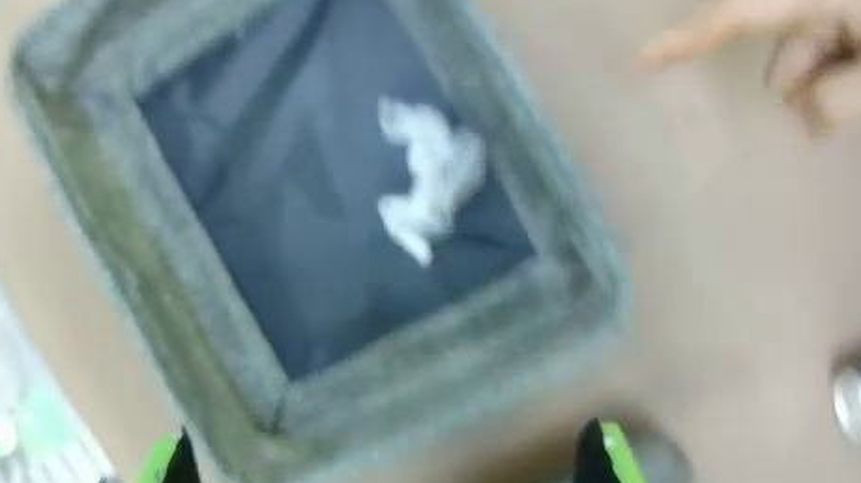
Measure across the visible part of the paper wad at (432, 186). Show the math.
Physical span: about 8.4 cm
Edge pixels: (432, 107), (432, 261)
Apparent span = 261 - 107 = 154 px
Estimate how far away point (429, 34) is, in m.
0.358
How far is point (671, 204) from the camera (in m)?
0.349
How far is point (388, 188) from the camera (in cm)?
37.7
